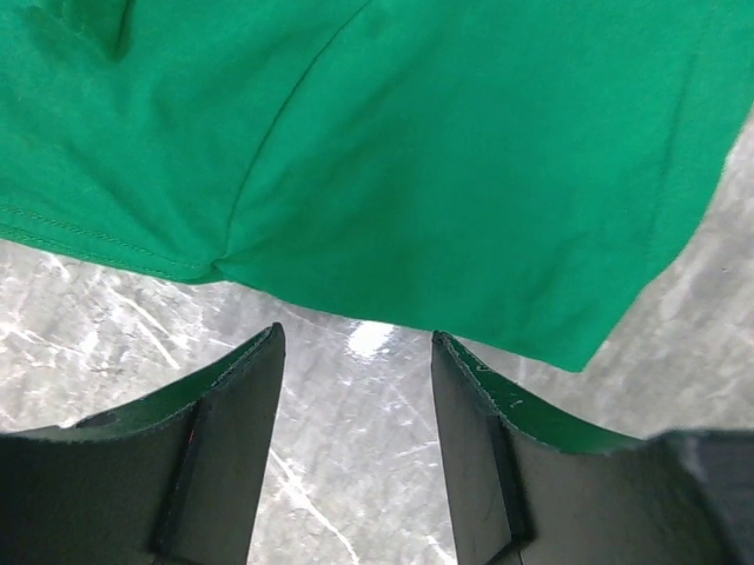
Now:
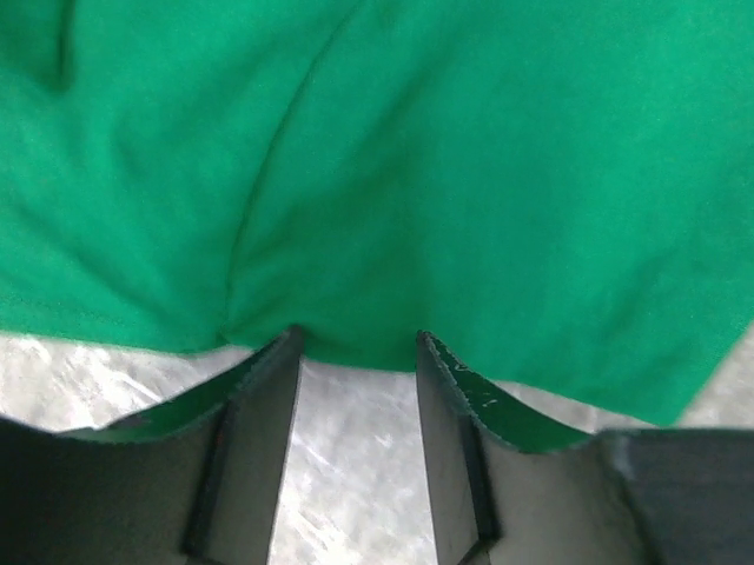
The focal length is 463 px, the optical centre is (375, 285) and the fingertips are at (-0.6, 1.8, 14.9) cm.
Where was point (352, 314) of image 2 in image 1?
[328, 263]
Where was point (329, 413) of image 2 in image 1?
[301, 350]
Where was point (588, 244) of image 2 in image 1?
[520, 223]
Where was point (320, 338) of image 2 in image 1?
[300, 282]
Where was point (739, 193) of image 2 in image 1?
[636, 191]
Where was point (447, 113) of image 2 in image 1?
[415, 106]
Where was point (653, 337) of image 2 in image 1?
[566, 299]
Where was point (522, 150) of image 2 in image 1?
[472, 142]
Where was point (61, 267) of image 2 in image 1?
[95, 197]
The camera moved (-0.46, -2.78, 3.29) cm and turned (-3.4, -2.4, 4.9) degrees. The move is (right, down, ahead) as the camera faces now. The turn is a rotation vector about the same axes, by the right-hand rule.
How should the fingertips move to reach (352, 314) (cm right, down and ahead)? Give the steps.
Match in image 1: (328, 263)
Lens distortion: small
Corrected for the turn = (328, 263) rotated by (3.4, 2.4, -4.9) degrees = (344, 239)
Shift in y = 239 - 314 = -75 px
Pixels from centre = 239 - 285 = -46 px
Depth = (focal length · move down - pixels from centre · move ahead) / shift = (463 · (-2.78) - (-46) · 3.29) / (-75) = (-1287.14 - (-151.34)) / (-75) = -1135.8 / (-75) = 15.1 cm
Right of the camera = (x - centre x) · depth / focal length = (352 - 375) · 15.1 / 463 = -0.8 cm
Down from the camera = (y - centre y) · depth / focal length = (314 - 285) · 15.1 / 463 = 0.9 cm
From the fingertips = (right, down, depth) - fingertips = (-0.8, 0.9, 15.1) - (-0.6, 1.8, 14.9) = (-0.2, -0.9, 0.2) cm
If I closed now, would that point be between the fingertips? maybe
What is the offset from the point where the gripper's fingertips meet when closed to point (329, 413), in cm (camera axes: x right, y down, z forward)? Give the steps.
Match in image 1: (301, 350)
Lens distortion: small
Corrected for the turn = (301, 350) rotated by (3.4, 2.4, -4.9) degrees = (326, 327)
Shift in y = 327 - 413 = -86 px
Pixels from centre = 327 - 285 = 42 px
Depth = (focal length · move down - pixels from centre · move ahead) / shift = (463 · (-2.78) - 42 · 3.29) / (-86) = (-1287.14 - 138.18) / (-86) = -1425.32 / (-86) = 16.6 cm
Right of the camera = (x - centre x) · depth / focal length = (329 - 375) · 16.6 / 463 = -1.6 cm
Down from the camera = (y - centre y) · depth / focal length = (413 - 285) · 16.6 / 463 = 4.6 cm
From the fingertips = (right, down, depth) - fingertips = (-1.6, 4.6, 16.6) - (-0.6, 1.8, 14.9) = (-1.0, 2.8, 1.7) cm
If I closed now, would that point be between the fingertips? no
